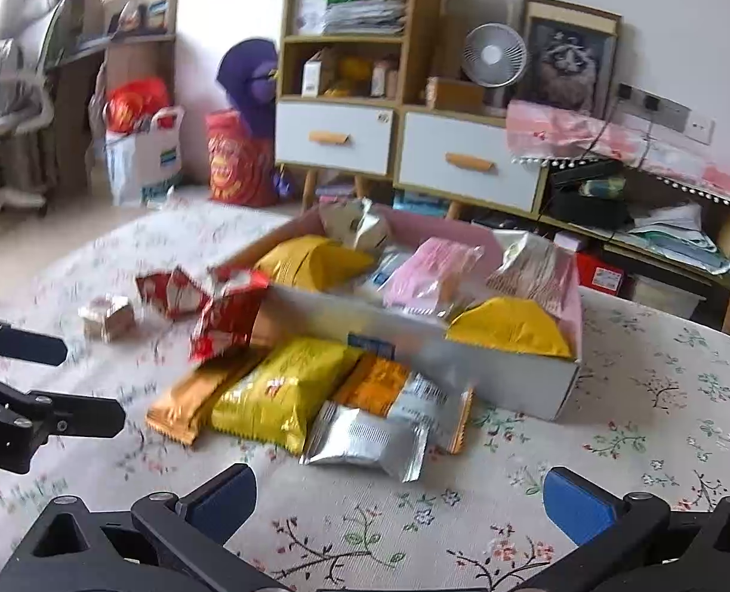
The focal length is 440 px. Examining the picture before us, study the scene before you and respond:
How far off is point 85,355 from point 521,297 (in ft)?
1.153

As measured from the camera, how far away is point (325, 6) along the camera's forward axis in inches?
41.26

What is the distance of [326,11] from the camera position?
1049 mm

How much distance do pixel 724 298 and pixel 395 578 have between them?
124.0 cm

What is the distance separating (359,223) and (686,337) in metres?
0.342

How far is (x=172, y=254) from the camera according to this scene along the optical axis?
44.6 cm

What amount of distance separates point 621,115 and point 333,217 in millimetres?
1085

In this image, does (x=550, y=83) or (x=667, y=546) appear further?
(x=550, y=83)

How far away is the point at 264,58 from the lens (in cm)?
126.4

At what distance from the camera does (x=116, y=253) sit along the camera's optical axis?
1.480 ft

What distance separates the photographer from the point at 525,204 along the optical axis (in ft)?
3.458

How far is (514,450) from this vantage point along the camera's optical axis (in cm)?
23.0

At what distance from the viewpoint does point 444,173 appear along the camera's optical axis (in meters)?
1.111

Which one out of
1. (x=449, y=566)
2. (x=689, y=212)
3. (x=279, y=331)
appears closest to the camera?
(x=449, y=566)

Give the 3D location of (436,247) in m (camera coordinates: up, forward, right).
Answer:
(0.038, 0.342, 0.054)

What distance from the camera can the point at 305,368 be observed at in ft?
0.806

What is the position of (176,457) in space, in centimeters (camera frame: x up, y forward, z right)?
(-8.5, 21.8, -10.6)

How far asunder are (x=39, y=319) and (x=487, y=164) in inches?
38.99

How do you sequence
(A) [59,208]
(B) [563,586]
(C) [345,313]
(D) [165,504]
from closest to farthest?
(B) [563,586], (D) [165,504], (C) [345,313], (A) [59,208]

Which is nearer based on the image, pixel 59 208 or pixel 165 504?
pixel 165 504

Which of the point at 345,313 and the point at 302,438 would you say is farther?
the point at 345,313

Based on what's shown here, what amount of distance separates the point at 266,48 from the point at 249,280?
1289 mm

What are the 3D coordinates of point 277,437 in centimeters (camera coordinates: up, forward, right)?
(-7.3, 22.2, -4.7)
